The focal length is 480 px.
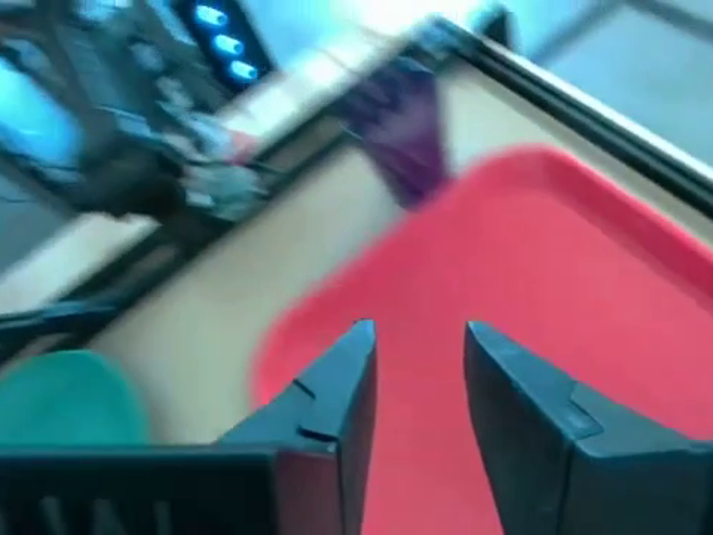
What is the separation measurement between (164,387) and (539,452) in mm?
497

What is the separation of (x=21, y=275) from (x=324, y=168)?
17.17 inches

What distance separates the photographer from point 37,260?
67.4 centimetres

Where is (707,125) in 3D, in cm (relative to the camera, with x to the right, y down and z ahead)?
(104.6, -42.3, 136.4)

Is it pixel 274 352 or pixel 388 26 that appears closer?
pixel 274 352

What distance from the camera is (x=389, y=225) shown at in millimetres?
503

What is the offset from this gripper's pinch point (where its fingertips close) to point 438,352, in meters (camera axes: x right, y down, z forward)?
(0.054, 0.055, 0.306)

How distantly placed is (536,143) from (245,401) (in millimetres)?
393

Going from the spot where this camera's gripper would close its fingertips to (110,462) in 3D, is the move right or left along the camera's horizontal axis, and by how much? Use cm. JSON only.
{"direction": "left", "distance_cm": 3.5}

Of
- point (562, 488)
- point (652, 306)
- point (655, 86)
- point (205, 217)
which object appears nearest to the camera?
point (562, 488)

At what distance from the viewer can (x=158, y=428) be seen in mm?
479

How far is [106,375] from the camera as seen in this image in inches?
19.40

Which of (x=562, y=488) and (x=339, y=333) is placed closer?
(x=562, y=488)

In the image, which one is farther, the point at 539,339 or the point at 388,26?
the point at 388,26

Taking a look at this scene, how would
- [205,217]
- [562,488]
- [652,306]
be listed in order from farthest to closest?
[205,217] → [652,306] → [562,488]

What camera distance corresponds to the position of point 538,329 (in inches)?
15.54

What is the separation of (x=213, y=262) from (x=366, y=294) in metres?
0.204

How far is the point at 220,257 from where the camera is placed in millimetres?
566

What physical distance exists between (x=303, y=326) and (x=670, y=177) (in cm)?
36.1

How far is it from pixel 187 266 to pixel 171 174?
130 millimetres

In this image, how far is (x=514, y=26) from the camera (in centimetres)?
57.6

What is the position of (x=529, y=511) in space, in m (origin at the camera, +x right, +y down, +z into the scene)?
(0.027, 0.037, 0.072)

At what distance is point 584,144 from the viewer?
0.479 meters

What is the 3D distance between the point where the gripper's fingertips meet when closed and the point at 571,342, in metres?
0.319

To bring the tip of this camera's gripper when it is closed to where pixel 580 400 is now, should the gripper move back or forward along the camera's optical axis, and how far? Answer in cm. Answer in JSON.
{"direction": "back", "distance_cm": 4.0}

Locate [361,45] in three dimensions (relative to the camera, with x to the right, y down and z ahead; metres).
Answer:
(0.008, -0.308, 0.669)

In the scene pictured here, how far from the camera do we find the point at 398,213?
0.508m
